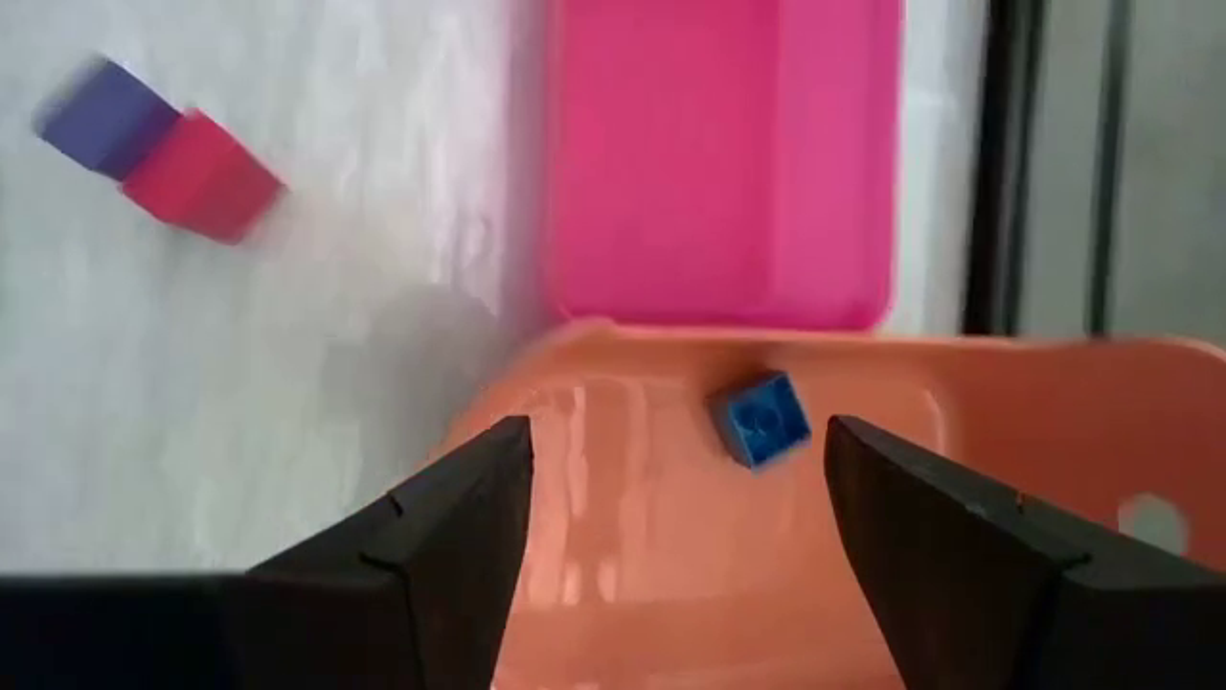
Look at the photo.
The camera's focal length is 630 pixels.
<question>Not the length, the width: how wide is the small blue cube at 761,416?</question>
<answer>4 cm, roughly.</answer>
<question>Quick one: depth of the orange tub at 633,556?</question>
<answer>Looks like 27 cm.</answer>
